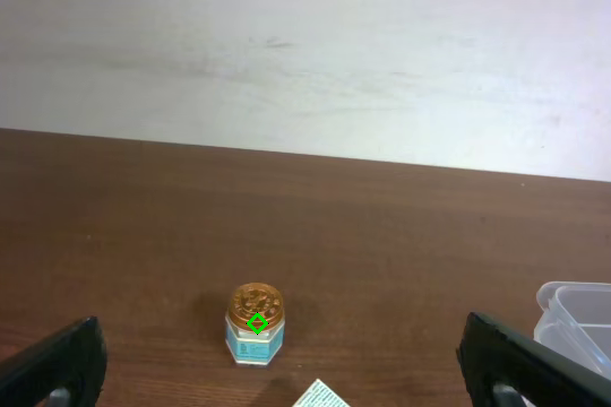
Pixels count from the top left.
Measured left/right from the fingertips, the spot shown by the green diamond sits 0.8 inches to the left.
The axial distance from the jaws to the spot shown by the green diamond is 4.7 inches.
